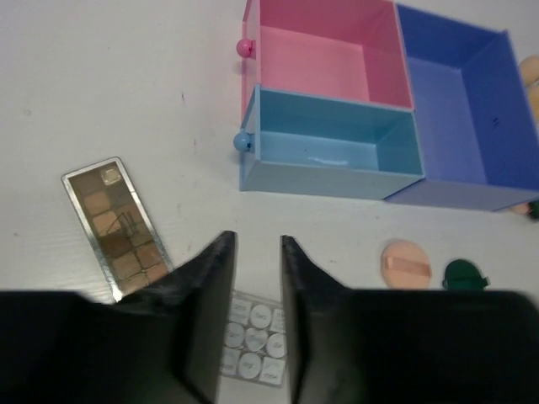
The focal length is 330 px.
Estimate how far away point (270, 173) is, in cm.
29.6
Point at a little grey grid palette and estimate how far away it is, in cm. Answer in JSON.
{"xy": [255, 347], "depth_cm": 28.4}
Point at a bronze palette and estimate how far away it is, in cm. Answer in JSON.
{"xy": [131, 256], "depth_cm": 28.3}
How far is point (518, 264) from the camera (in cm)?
40.5
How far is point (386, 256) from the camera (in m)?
0.352
